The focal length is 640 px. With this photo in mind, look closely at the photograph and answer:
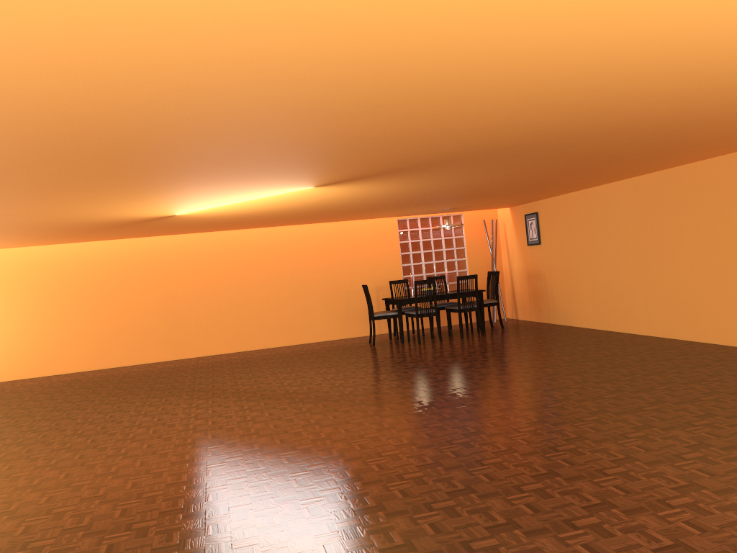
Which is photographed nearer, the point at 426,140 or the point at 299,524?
the point at 299,524

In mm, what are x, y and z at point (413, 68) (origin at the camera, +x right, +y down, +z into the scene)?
(156, -722, 2218)

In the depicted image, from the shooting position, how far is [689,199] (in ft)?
20.1

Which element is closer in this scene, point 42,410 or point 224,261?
point 42,410

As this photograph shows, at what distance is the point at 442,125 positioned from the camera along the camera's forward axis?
3.22 meters

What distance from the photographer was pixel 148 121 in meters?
2.57

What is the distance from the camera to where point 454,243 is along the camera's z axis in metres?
9.96

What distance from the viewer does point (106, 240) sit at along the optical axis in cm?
873

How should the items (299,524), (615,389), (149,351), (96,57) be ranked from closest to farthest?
(96,57)
(299,524)
(615,389)
(149,351)

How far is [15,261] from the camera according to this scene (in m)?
8.46

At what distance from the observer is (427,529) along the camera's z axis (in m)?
2.49

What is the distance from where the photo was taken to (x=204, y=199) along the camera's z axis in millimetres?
5205

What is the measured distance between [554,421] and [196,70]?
2.92 m

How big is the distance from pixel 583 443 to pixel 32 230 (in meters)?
5.40

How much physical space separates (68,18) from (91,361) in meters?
7.96

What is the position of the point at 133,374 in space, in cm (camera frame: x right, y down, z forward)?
(-291, 121, 790)

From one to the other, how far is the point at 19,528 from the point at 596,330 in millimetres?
6514

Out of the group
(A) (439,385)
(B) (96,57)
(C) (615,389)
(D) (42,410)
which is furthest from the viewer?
(D) (42,410)

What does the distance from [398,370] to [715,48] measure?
4.40 metres

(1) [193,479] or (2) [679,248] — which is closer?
(1) [193,479]

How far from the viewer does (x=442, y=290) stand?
30.7ft

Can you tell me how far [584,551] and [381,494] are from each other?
1004mm

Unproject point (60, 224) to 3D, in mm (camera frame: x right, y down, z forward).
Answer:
(-2867, -486, 5948)
